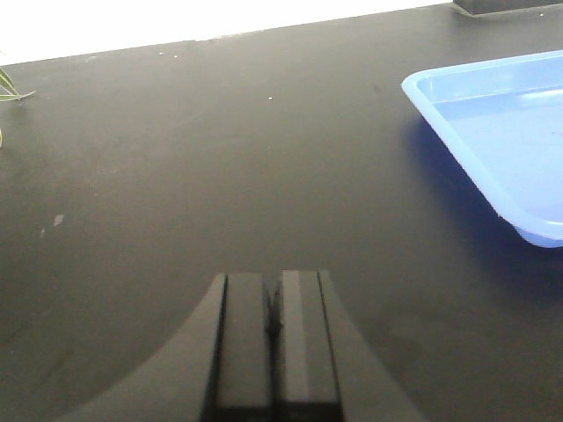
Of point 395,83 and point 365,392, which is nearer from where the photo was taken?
point 365,392

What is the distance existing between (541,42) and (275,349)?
62.4cm

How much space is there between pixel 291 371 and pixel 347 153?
13.33 inches

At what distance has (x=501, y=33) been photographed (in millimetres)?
599

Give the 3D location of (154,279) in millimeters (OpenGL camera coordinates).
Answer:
(-82, -61, -304)

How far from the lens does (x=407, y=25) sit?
678mm

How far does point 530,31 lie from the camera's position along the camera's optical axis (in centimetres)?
59.5

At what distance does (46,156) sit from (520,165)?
1.522 ft

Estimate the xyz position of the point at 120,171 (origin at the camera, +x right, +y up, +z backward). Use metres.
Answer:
(-0.150, 0.020, -0.431)

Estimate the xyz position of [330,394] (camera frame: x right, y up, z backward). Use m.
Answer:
(0.009, -0.033, -0.072)

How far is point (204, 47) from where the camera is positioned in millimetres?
717

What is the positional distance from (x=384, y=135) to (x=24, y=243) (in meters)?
0.331

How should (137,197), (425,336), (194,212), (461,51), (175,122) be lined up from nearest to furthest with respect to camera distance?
(425,336)
(194,212)
(137,197)
(175,122)
(461,51)

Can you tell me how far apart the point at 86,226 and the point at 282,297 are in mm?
310

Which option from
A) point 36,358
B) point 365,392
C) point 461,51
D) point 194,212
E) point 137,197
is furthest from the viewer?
point 461,51

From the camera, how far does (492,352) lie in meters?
0.228

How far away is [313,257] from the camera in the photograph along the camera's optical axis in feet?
0.985

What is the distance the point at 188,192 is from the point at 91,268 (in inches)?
4.06

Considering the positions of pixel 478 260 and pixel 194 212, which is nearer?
pixel 478 260

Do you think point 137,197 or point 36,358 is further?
point 137,197

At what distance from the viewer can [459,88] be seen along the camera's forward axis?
1.464 ft

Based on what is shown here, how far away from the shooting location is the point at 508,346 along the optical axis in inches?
9.01

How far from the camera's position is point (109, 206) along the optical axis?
1.263ft
